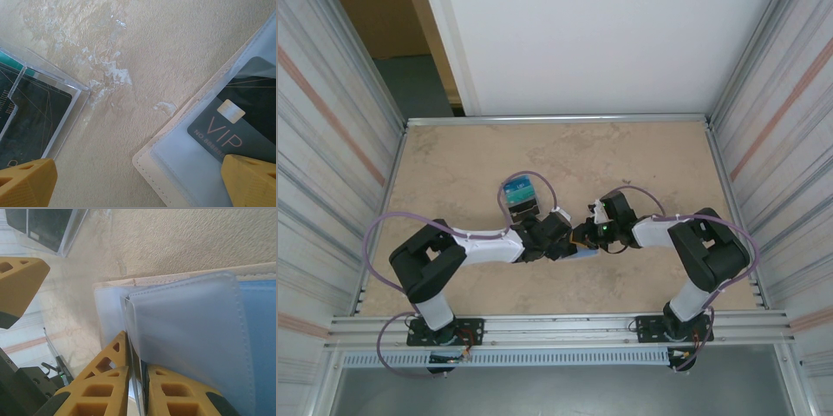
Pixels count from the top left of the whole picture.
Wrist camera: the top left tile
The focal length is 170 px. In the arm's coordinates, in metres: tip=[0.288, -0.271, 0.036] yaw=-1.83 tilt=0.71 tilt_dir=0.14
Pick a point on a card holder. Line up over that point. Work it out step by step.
Card holder: pixel (180, 170)
Where the gripper would land: (147, 158)
Error right in the picture ≈ 0.021 m
Error up in the picture ≈ -0.007 m
Picture right, in the arm's axes = (cos(yaw), sin(yaw)) = (cos(-1.83), sin(-1.83)) = (-0.256, -0.967)
Picture up, in the arm's axes = (-sin(yaw), cos(yaw)) = (0.967, -0.256)
Move = error right · picture right + error up · picture up = 0.021 · (-0.256, -0.967) + (-0.007) · (0.967, -0.256) = (-0.012, -0.019) m
New position = tip + move = (0.288, -0.271) + (-0.012, -0.019) = (0.276, -0.290) m
Distance to move = √((-0.012)² + (-0.019)²) = 0.022 m
Lined up already (within 0.02 m)? 0.022 ≥ 0.02, so no
